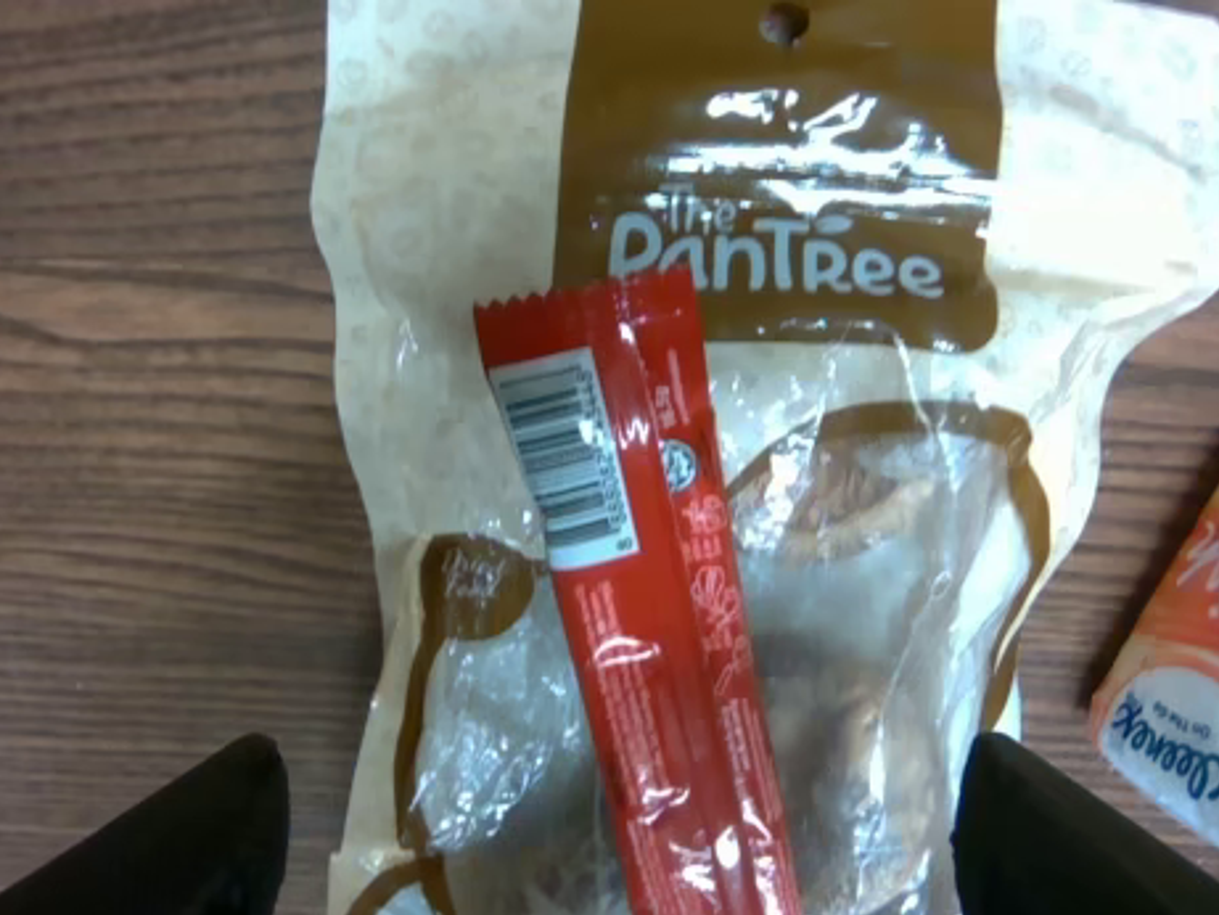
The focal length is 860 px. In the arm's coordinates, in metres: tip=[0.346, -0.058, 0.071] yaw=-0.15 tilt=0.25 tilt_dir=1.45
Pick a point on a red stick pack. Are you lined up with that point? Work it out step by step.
Red stick pack: at (643, 564)
Spot straight below the gripper: (605, 634)
Gap right in the image ≈ 0.006 m
Gap up in the image ≈ 0.011 m
Image right, in the arm's axes = (cos(yaw), sin(yaw)) = (cos(-0.15), sin(-0.15)) = (0.989, -0.149)
Image up, in the arm's axes = (-sin(yaw), cos(yaw)) = (0.149, 0.989)
Move = gap right · image right + gap up · image up = 0.006 · (0.989, -0.149) + 0.011 · (0.149, 0.989) = (0.008, 0.010) m
Goal = tip + move = (0.346, -0.058) + (0.008, 0.010) = (0.354, -0.048) m
Distance to move = √(0.008² + 0.010²) = 0.013 m
Lined up (within 0.02 m)? 0.013 < 0.02, so yes
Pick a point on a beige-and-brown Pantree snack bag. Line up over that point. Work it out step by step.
Beige-and-brown Pantree snack bag: at (918, 173)
Spot straight below the gripper: (605, 634)
Gap right in the image ≈ 0.049 m
Gap up in the image ≈ 0.072 m
Image right, in the arm's axes = (cos(yaw), sin(yaw)) = (cos(-0.15), sin(-0.15)) = (0.989, -0.149)
Image up, in the arm's axes = (-sin(yaw), cos(yaw)) = (0.149, 0.989)
Move = gap right · image right + gap up · image up = 0.049 · (0.989, -0.149) + 0.072 · (0.149, 0.989) = (0.059, 0.064) m
Goal = tip + move = (0.346, -0.058) + (0.059, 0.064) = (0.405, 0.006) m
Distance to move = √(0.059² + 0.064²) = 0.087 m
Lined up already (within 0.02 m)? 0.087 ≥ 0.02, so no
